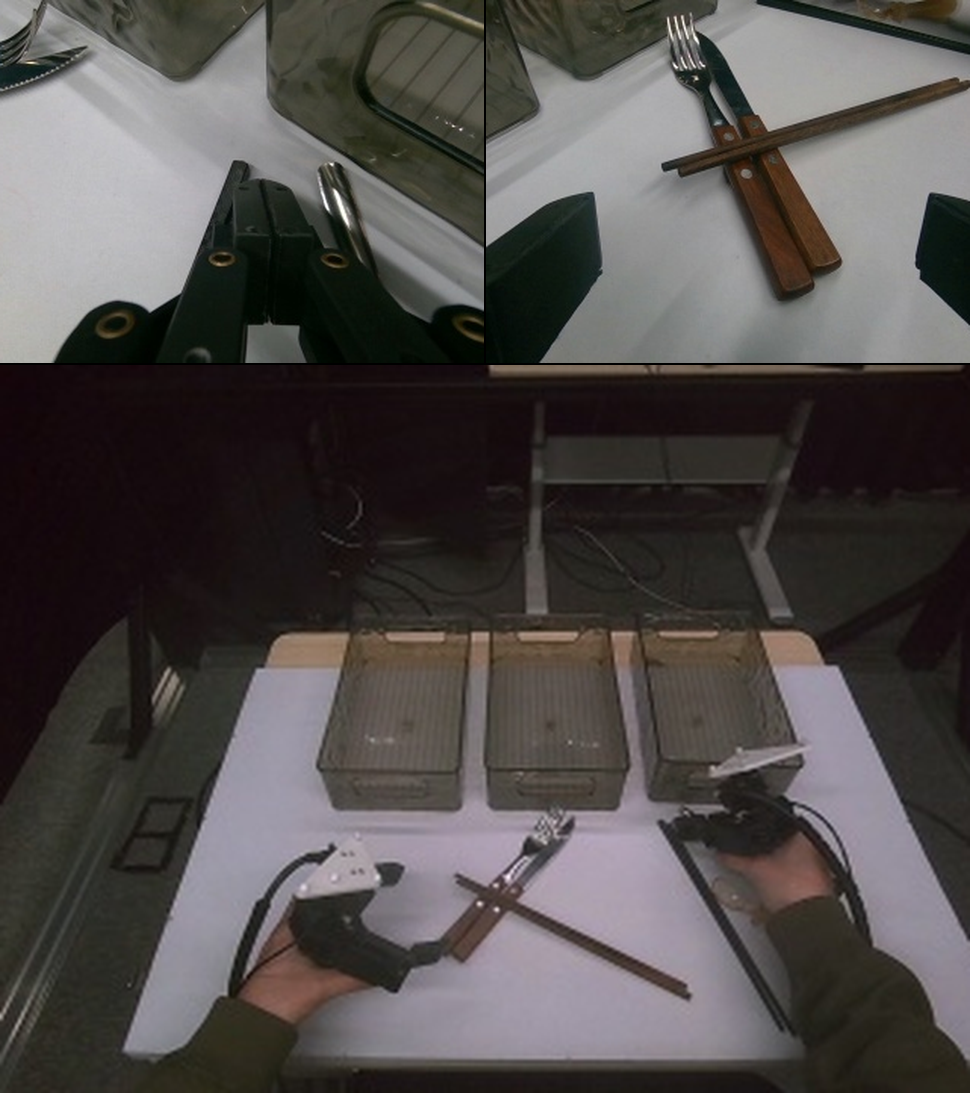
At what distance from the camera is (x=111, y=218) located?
119mm

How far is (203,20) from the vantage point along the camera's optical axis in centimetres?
12.6

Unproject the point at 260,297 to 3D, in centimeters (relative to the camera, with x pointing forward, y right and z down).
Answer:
(7.2, 0.4, 2.5)

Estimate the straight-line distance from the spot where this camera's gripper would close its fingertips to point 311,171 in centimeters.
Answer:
2.4

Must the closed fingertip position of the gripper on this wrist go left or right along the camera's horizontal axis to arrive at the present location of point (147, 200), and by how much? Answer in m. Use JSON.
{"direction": "left", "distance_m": 0.038}

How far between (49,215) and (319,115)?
0.106 m

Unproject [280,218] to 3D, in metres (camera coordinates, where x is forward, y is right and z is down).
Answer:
(0.076, 0.009, 0.009)

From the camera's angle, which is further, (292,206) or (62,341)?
(62,341)

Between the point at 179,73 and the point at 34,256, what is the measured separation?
0.090 m

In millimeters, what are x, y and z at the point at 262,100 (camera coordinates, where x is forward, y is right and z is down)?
(133, 8, -33)

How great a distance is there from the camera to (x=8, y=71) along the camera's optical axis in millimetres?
149

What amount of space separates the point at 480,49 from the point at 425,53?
0.063ft

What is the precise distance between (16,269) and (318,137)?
120mm

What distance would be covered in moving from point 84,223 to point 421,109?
13.0cm

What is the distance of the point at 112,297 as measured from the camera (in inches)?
4.21

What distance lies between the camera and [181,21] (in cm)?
11.8

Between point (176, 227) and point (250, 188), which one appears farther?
point (176, 227)

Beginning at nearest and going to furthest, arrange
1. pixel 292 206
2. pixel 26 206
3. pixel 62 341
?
pixel 292 206, pixel 62 341, pixel 26 206

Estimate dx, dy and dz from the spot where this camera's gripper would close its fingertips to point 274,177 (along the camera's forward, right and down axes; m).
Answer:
(0.006, 0.008, -0.008)

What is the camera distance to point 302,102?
0.362ft

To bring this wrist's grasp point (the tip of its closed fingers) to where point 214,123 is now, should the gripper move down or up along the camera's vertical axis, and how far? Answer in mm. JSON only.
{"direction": "up", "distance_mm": 30}

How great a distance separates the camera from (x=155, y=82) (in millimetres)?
143

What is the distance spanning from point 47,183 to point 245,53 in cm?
9.9

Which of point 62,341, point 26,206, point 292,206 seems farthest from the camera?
point 26,206

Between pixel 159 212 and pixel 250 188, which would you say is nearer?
pixel 250 188

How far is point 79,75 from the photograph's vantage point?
0.492 feet

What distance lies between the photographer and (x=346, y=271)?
0.064 m
